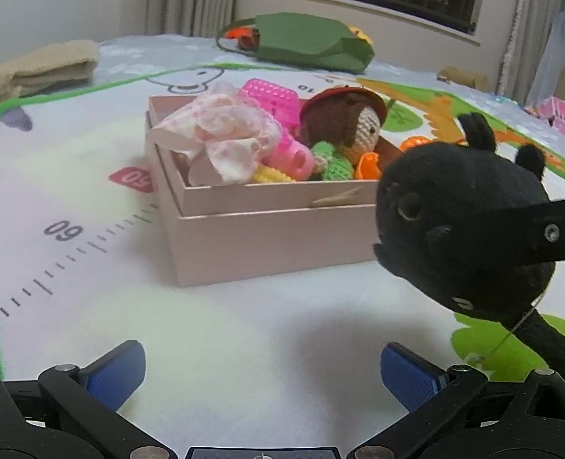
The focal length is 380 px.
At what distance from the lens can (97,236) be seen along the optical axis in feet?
0.82

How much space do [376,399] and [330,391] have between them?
0.03 metres

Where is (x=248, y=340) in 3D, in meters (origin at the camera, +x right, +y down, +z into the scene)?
(-0.018, 0.060, 0.201)

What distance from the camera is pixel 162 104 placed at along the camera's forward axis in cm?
33.6

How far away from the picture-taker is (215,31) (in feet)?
6.17

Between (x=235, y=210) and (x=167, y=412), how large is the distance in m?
0.11

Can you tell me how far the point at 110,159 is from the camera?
0.35 m

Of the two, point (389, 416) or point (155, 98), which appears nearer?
point (389, 416)

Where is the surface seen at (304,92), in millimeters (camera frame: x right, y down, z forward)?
(39, -230, 616)

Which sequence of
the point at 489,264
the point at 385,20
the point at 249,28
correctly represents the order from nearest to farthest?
1. the point at 489,264
2. the point at 249,28
3. the point at 385,20

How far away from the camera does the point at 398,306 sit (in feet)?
0.79

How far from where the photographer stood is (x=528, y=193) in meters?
0.12

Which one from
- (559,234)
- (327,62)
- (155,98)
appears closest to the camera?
(559,234)

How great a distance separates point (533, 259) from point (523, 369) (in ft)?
0.49

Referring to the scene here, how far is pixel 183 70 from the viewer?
0.68m

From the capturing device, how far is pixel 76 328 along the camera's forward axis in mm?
183

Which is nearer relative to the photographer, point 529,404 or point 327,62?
point 529,404

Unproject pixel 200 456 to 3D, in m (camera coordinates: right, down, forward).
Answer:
(-0.014, 0.040, 0.058)

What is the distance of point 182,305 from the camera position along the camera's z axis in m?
0.21

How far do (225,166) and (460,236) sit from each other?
0.412 feet

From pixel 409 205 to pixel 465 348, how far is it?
0.13 meters

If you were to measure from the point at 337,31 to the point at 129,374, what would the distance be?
42.64 inches

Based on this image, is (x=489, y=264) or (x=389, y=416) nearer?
(x=489, y=264)
